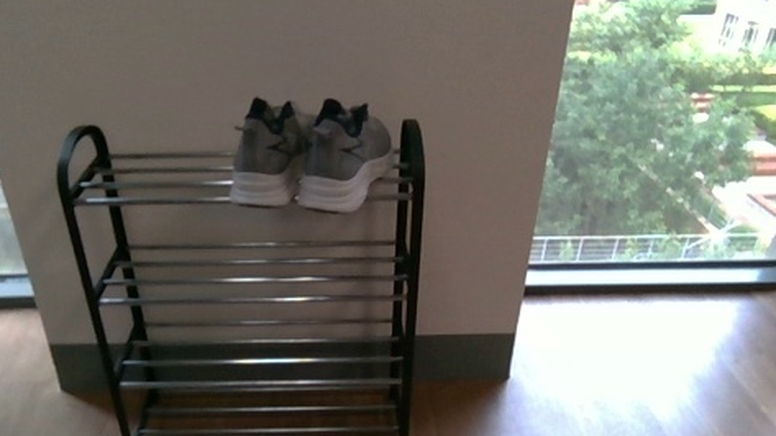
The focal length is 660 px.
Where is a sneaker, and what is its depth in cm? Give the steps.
Location: (348, 153)
Edge pixels: (338, 212), (361, 105)
Size in pixels = sqrt((361 - 338)^2 + (212 - 105)^2) = 109 px
Actual size ≈ 14.4 cm
Distance = focal length * actual size / size in pixels = 660 * 14.4 / 109 = 87.2 cm
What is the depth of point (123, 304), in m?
1.074
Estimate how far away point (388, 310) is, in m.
1.188
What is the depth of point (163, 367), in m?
1.242
